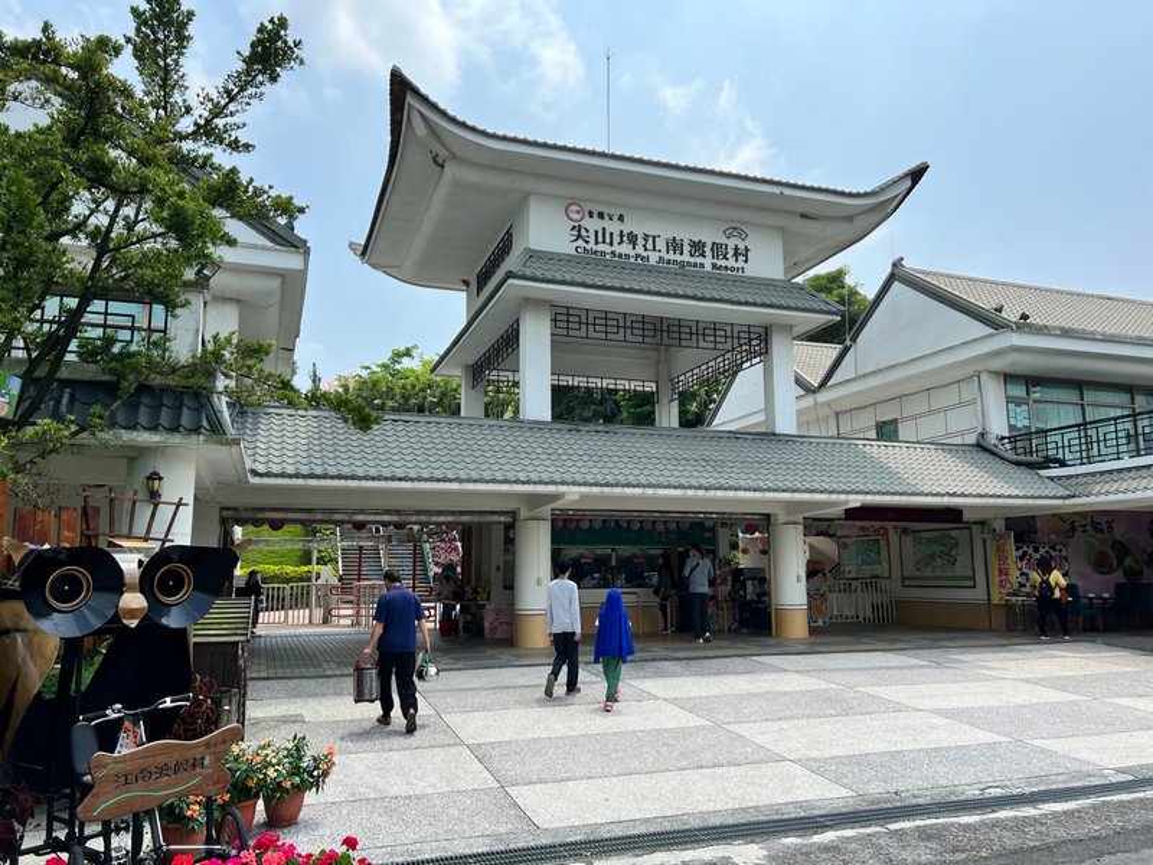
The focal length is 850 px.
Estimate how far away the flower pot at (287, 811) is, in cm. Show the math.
Opposite edges: (263, 802), (304, 802)
Physical size ≈ 27.8 cm
Apparent size = 304 - 263 = 41 px
Depth = focal length × physical size / apparent size = 850 × 27.8 / 41 = 576.3 cm
